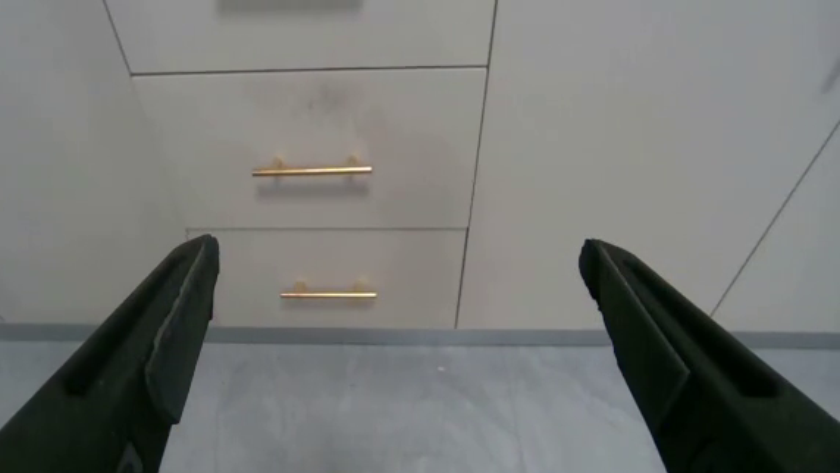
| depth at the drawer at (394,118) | 54.8cm. |
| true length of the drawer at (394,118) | 38.2cm. |
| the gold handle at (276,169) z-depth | 59.2cm. |
